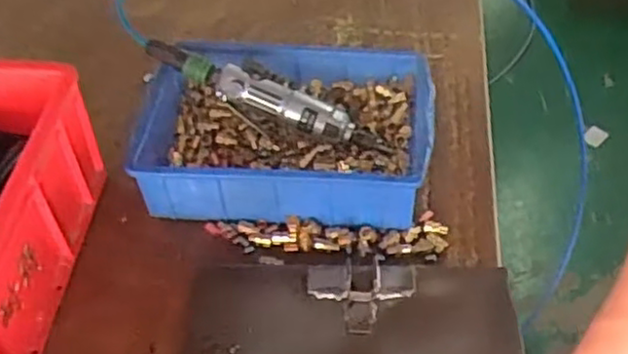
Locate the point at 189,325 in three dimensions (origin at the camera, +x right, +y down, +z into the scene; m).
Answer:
(-0.112, 0.134, 0.629)

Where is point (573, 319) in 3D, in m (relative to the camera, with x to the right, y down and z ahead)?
(0.566, 0.309, 1.496)

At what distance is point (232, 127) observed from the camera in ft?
2.59

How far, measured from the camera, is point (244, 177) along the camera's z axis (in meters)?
0.67

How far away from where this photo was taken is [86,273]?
69.8cm

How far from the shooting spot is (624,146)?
6.013 ft

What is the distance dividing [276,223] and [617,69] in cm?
157.3

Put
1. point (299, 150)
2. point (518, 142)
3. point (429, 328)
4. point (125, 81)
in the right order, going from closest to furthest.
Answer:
point (429, 328), point (299, 150), point (125, 81), point (518, 142)

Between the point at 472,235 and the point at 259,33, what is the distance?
0.43 metres

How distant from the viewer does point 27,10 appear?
127.0 cm

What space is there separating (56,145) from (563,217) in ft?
4.25

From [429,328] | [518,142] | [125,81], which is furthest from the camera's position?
[518,142]

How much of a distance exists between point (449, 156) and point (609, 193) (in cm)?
123.4

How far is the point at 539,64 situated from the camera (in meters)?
1.97

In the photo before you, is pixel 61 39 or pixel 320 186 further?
pixel 61 39

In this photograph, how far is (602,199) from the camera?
1861 mm

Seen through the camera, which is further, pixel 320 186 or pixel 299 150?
pixel 299 150

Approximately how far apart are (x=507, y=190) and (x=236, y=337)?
47.93 inches

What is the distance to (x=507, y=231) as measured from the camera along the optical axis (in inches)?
64.46

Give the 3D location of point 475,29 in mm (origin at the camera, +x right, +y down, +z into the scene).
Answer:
(219, -199, 945)

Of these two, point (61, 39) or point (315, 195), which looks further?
point (61, 39)

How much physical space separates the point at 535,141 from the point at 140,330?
4.630 feet

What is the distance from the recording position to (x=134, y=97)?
2.960 feet
